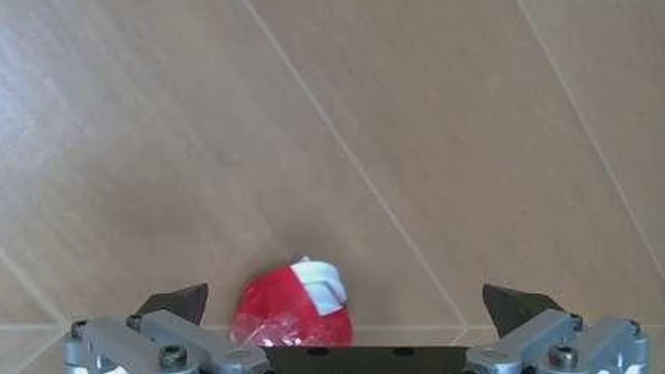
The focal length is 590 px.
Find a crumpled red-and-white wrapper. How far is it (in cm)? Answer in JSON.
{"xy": [292, 309], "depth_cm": 24.3}
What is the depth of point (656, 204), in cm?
39.4
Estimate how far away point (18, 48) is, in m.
0.226
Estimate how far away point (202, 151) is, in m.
0.258
